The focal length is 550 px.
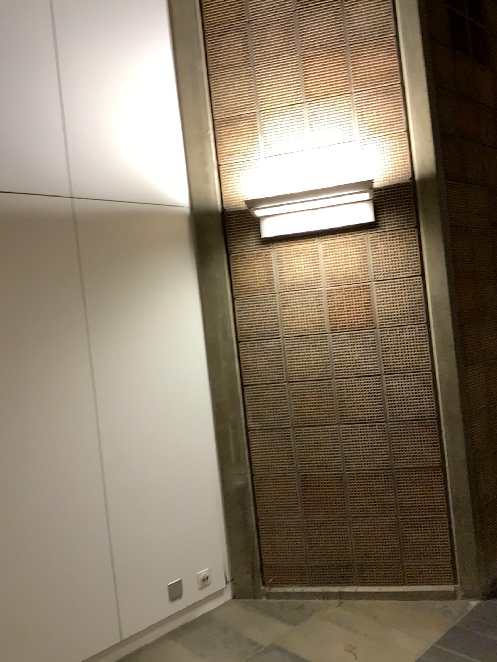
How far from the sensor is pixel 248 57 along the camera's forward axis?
3.06m

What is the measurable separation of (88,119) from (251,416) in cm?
178

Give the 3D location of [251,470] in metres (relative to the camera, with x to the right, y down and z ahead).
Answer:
(0.02, 0.83, 3.13)

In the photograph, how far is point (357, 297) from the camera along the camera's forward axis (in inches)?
117

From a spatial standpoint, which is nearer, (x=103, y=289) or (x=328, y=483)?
(x=103, y=289)

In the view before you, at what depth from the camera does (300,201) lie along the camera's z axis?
2.90m

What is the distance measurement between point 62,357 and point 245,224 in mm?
1229

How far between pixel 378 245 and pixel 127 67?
63.8 inches

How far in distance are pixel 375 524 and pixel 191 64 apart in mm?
2750

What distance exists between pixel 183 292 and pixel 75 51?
130 centimetres

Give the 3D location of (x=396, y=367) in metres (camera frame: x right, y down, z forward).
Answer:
(0.79, 0.23, 2.94)

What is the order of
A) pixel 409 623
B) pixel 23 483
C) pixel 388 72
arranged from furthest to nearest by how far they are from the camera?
pixel 388 72, pixel 409 623, pixel 23 483

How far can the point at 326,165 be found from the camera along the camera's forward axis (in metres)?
2.99

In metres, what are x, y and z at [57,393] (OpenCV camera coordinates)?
(-0.87, 0.32, 2.53)

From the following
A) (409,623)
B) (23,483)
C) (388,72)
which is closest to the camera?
(23,483)

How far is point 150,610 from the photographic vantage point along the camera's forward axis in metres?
2.77

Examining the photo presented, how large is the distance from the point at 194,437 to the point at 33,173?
157cm

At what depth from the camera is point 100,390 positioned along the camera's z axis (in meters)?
2.68

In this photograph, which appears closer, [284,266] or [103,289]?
[103,289]

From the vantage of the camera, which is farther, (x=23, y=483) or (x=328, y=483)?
(x=328, y=483)

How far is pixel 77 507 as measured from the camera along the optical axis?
2.56 m

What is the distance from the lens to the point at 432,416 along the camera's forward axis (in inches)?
114

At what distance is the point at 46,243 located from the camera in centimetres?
254
